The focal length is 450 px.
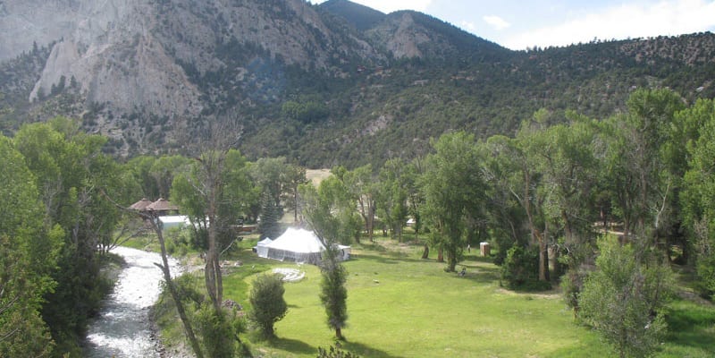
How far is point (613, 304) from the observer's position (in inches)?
481

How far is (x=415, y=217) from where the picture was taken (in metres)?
49.7

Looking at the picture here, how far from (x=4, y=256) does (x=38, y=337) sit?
264cm

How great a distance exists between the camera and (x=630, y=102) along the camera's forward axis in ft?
87.7

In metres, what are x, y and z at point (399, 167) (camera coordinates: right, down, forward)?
(5.34, -1.44, 57.38)

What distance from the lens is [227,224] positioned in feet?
135

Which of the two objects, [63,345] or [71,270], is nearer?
[63,345]

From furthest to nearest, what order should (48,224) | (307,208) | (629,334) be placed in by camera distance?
1. (307,208)
2. (48,224)
3. (629,334)

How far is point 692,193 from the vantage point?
23.5 meters

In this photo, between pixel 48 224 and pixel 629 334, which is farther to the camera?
pixel 48 224

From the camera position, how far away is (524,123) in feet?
114

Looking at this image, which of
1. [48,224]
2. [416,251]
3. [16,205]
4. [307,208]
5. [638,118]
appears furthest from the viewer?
[416,251]

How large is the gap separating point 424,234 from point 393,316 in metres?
28.2

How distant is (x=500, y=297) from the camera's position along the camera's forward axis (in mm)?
25406

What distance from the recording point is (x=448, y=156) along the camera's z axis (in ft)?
114

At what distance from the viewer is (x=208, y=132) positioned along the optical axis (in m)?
16.3

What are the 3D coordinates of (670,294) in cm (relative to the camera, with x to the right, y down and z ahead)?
(1334, 493, 1902)

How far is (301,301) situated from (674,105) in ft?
84.3

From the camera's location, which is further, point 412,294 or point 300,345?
point 412,294

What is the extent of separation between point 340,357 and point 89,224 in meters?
22.4

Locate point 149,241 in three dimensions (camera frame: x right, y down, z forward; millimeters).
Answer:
(-25239, 7545, 54219)

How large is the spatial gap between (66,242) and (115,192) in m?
7.66

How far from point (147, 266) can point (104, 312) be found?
1594 cm
